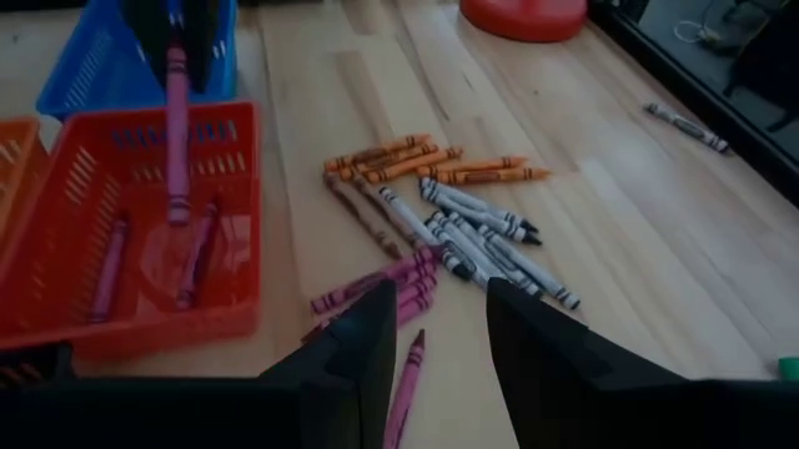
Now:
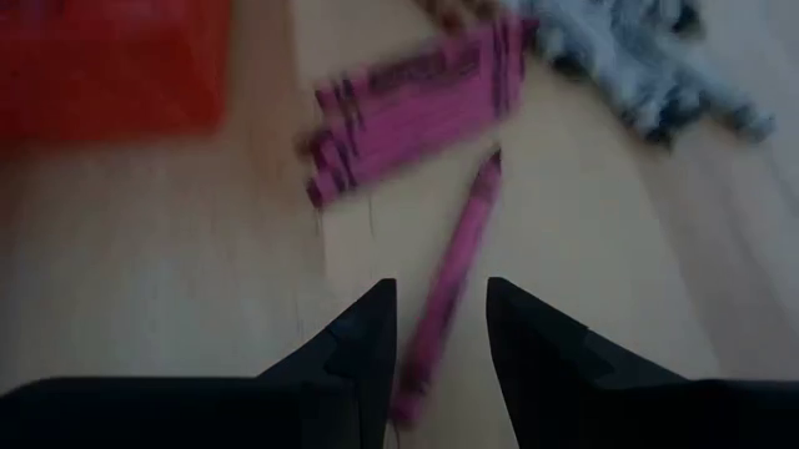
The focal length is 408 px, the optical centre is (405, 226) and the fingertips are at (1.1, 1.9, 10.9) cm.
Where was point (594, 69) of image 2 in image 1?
[476, 274]
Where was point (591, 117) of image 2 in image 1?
[476, 304]
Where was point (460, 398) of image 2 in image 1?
out of view
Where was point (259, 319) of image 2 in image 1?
out of view
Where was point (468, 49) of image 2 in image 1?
[402, 268]
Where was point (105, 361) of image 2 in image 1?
out of view
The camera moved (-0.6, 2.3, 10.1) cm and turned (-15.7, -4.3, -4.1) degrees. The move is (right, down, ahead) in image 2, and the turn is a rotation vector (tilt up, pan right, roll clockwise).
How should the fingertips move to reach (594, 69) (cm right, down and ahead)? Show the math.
Match in image 1: (476, 274)
Lens distortion: small
With the camera's turn undone = (476, 274) rotated by (15.7, 4.3, 4.1) degrees = (509, 168)
Parallax in y = 168 − 69 = 99 px
Pixels from centre = 168 − 226 = -58 px
Depth = (focal length × move down − pixels from centre × move ahead) ÷ parallax = (408 × 2.3 − (-58) × 10.1) ÷ 99 = (938.4 − (-585.8)) ÷ 99 = 1524.2 ÷ 99 = 15.4 cm
Right of the camera = (x − centre x) × depth ÷ focal length = (594 − 405) × 15.4 ÷ 408 = 7.1 cm
Down from the camera = (y − centre y) × depth ÷ focal length = (69 − 226) × 15.4 ÷ 408 = -5.9 cm
From the fingertips = (right, down, depth) − fingertips = (7.1, -5.9, 15.4) − (1.1, 1.9, 10.9) = (6.0, -7.8, 4.5) cm
Between the fingers? no
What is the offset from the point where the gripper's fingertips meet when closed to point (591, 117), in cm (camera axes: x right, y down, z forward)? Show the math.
Match in image 1: (476, 304)
Lens distortion: small
With the camera's turn undone = (476, 304) rotated by (15.7, 4.3, 4.1) degrees = (505, 198)
Parallax in x = 505 − 591 = -86 px
Pixels from centre = 505 − 405 = 100 px
Depth = (focal length × move right − pixels from centre × move ahead) ÷ parallax = (408 × (-0.6) − 100 × 10.1) ÷ (-86) = (-244.8 − 1010) ÷ (-86) = -1254.8 ÷ (-86) = 14.6 cm
Right of the camera = (x − centre x) × depth ÷ focal length = (591 − 405) × 14.6 ÷ 408 = 6.7 cm
Down from the camera = (y − centre y) × depth ÷ focal length = (117 − 226) × 14.6 ÷ 408 = -3.9 cm
From the fingertips = (right, down, depth) − fingertips = (6.7, -3.9, 14.6) − (1.1, 1.9, 10.9) = (5.6, -5.8, 3.7) cm
Between the fingers? no
